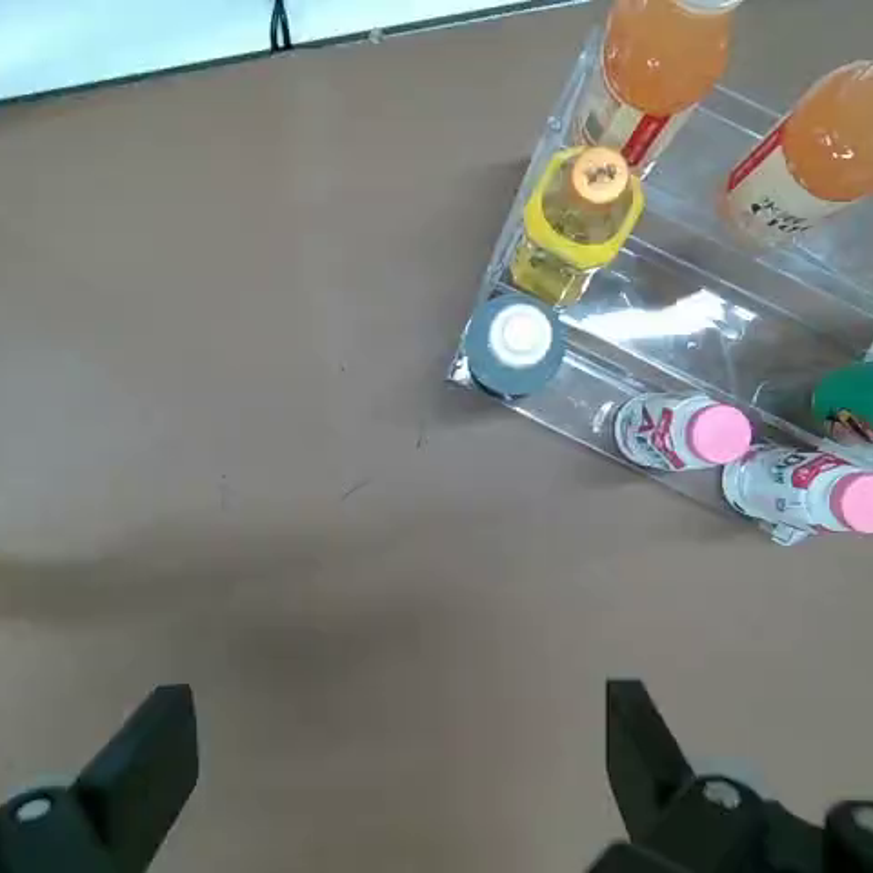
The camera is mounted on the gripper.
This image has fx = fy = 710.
[INFO] claw alignment to the small yellow bottle at <582, 210> (cm; count right and down as positive): 7.8, -14.8
[INFO] distance camera to the cap at <866, 499> (cm): 45.7
[INFO] sideways alignment to the cap at <866, 499> (cm; use signs: + is right): 28.2
[INFO] remaining stroke from fingertips to the small yellow bottle at <582, 210> (cm): 22.4
